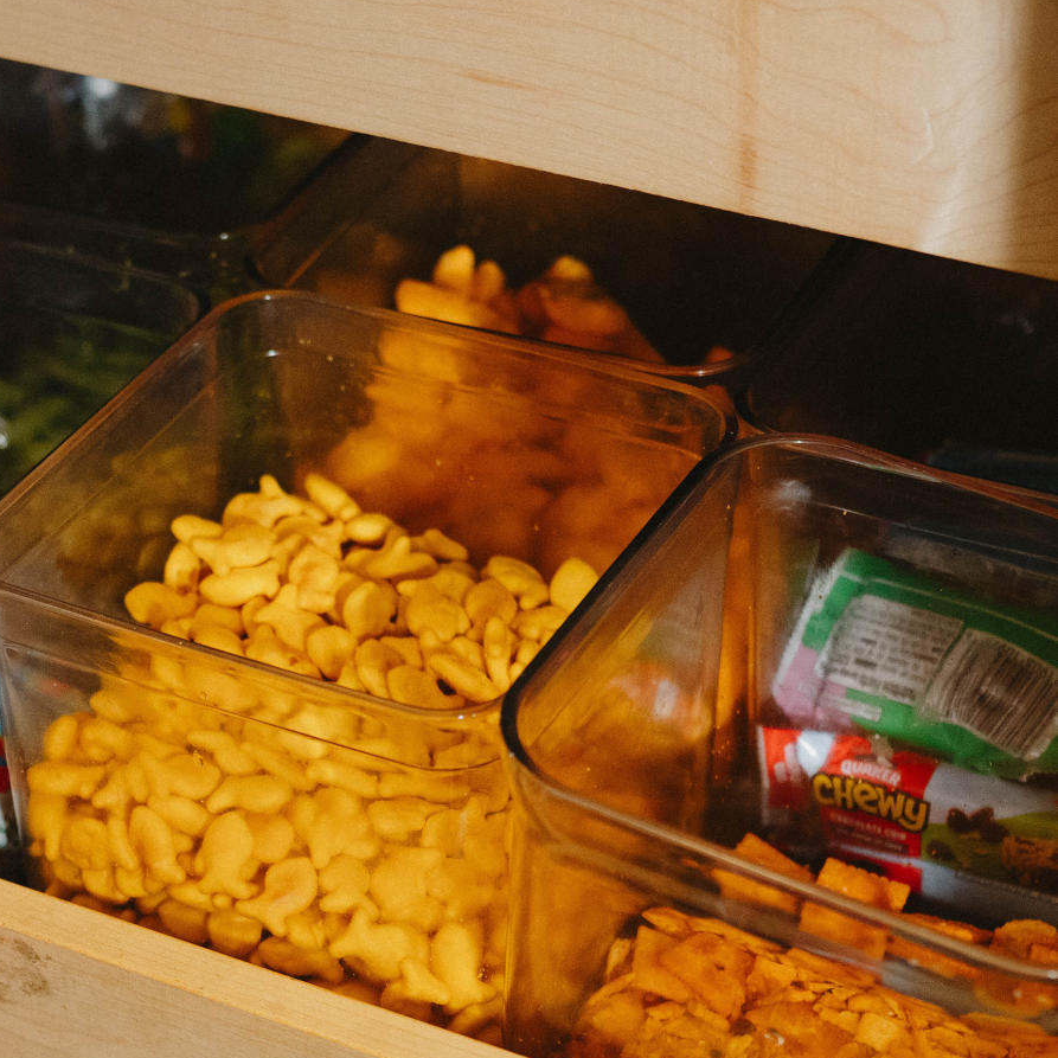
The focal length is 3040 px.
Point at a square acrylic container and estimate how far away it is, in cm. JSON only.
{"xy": [274, 724], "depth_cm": 76.8}
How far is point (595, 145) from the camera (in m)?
0.669
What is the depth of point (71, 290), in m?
0.931
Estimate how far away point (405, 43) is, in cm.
67.4
